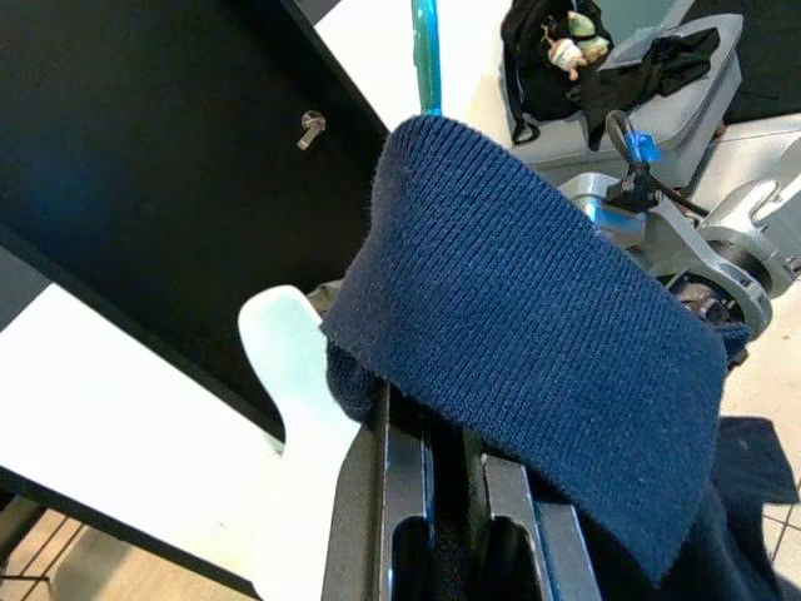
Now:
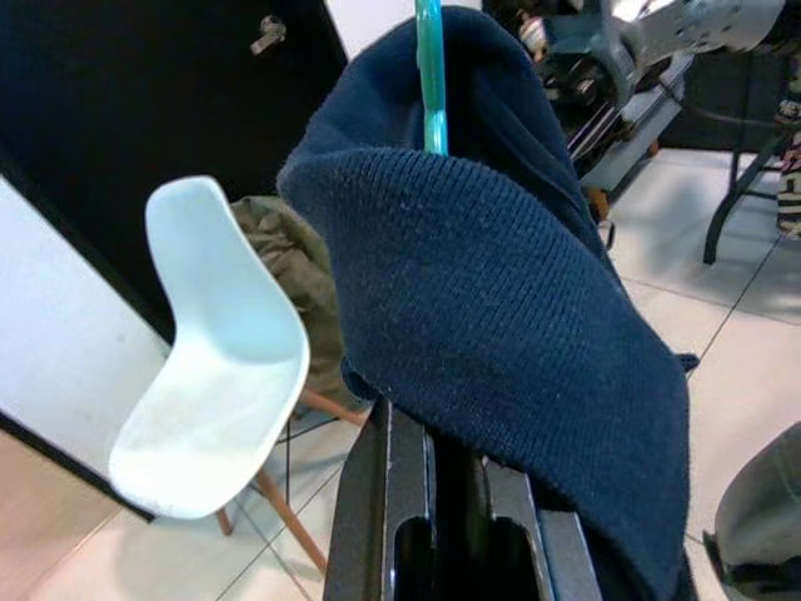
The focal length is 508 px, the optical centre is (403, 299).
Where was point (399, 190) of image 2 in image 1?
moved
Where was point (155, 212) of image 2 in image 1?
[249, 324]
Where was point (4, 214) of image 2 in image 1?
[122, 358]
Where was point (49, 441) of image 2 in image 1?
[196, 556]
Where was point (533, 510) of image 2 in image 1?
on the gripper
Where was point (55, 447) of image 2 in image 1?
[202, 561]
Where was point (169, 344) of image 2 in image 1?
[281, 441]
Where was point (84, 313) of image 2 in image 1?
[203, 430]
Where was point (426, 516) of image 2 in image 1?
on the gripper
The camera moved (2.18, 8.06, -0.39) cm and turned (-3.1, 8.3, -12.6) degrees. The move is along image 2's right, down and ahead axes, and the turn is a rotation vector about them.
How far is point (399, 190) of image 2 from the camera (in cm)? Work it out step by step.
In image 1: it moved, so can't triangulate
Depth by eye ≈ 7.7 cm
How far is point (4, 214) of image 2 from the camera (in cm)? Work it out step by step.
In image 1: (122, 358)
Lens distortion: small
Corrected for the turn = (122, 358) rotated by (3.1, -8.3, 12.6) degrees = (14, 258)
Disparity in y = 258 - 214 = 44 px
Pixels from centre = 258 - 299 = -41 px
Depth = (focal length * move down - pixels from centre * move ahead) / disparity = (508 * 8.06 - (-41) * (-0.39)) / 44 = (4094.48 - 15.99) / 44 = 4078.49 / 44 = 92.7 cm
